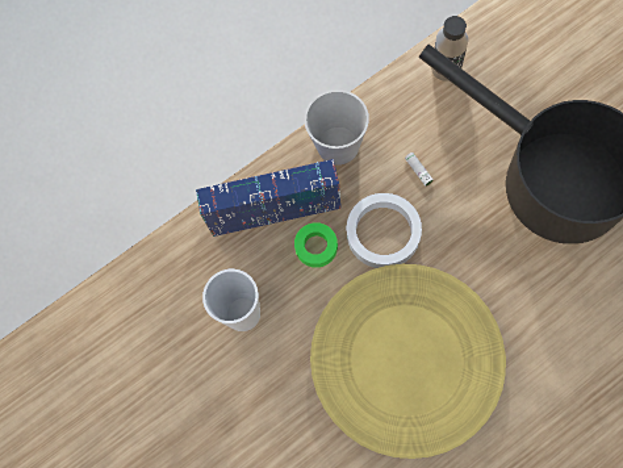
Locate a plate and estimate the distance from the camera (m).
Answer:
[408, 360], 1.003 m

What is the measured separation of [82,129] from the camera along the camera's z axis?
6.547ft

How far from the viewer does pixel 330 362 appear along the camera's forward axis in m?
1.00

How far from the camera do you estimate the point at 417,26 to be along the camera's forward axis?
2029 mm

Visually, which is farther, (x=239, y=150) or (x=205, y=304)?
(x=239, y=150)

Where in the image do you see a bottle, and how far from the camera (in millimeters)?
(452, 42), 1042 millimeters

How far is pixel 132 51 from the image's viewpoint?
2.06 meters

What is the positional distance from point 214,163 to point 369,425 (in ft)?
3.62

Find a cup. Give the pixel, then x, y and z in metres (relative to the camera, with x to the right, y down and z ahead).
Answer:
[233,300], at (-0.105, 0.089, 1.038)

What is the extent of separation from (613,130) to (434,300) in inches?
13.01

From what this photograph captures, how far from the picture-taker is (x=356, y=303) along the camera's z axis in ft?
3.35

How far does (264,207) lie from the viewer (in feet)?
3.31

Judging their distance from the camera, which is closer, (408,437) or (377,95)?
(408,437)

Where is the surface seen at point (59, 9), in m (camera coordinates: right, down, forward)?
(-0.690, -0.614, 2.112)

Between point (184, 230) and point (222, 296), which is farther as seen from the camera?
point (184, 230)

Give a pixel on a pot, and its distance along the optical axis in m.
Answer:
[565,161], 1.075 m

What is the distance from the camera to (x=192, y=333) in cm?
103.6

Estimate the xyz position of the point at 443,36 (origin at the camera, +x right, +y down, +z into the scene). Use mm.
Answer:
(179, -268, 1044)

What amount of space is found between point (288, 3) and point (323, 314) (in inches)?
50.78

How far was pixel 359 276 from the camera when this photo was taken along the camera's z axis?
1025mm

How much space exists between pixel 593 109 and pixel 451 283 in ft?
0.97
